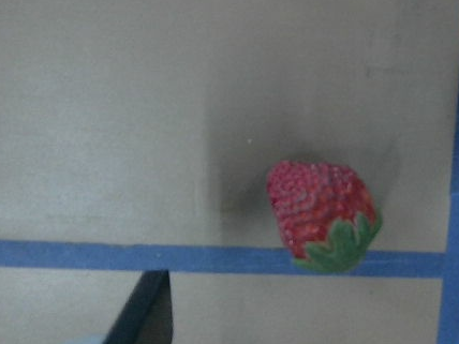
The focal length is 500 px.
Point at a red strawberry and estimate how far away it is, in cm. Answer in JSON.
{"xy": [326, 214], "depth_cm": 14.5}
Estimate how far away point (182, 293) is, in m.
0.177
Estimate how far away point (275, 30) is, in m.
0.164
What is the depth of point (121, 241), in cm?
17.3
